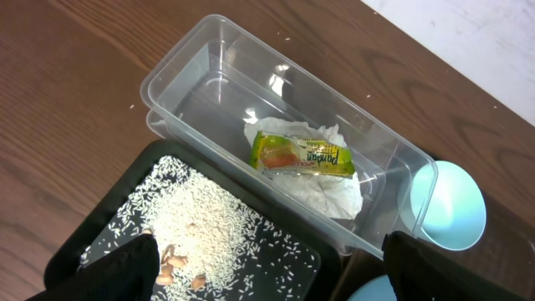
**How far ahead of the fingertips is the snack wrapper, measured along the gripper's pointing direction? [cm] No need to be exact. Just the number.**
24

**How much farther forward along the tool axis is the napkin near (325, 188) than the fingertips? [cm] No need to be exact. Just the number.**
23

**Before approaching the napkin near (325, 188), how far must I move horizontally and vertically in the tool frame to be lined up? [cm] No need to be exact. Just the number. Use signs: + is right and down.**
7, 13

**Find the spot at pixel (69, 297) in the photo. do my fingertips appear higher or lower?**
higher

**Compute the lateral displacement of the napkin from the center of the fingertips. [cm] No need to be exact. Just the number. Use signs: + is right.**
7

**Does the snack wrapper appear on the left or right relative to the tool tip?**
right

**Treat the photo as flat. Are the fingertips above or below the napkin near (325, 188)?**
below

